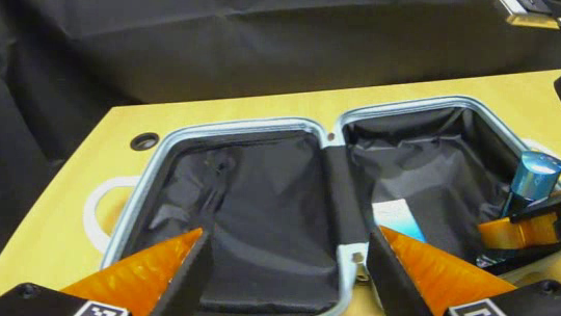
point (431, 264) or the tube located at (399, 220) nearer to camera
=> point (431, 264)
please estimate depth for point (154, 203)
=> 34.6 cm
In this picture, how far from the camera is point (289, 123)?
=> 41.2 cm
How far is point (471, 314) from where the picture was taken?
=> 7.1 cm
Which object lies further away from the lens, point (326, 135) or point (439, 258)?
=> point (326, 135)
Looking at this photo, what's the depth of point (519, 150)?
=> 30.3 cm
